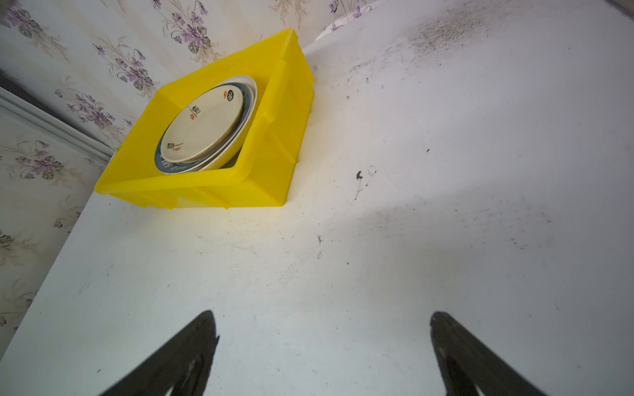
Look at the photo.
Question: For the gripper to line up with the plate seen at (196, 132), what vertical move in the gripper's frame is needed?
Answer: up: 0.3in

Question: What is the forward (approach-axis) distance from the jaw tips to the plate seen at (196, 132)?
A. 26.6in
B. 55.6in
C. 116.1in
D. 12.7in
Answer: D

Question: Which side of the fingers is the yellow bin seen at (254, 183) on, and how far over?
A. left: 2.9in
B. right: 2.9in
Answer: A

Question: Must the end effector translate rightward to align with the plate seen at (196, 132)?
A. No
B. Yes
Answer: A

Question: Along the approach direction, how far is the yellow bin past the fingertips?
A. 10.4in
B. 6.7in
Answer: B

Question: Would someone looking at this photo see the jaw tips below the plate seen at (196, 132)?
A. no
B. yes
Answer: B

